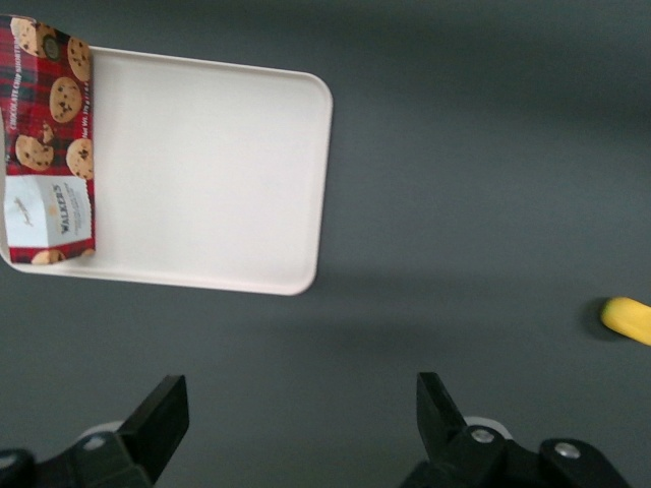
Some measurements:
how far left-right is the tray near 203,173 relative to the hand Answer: 0.136 m left
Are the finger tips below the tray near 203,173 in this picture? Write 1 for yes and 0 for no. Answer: 1
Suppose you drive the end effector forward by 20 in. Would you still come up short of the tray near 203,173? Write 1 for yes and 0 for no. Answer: 0
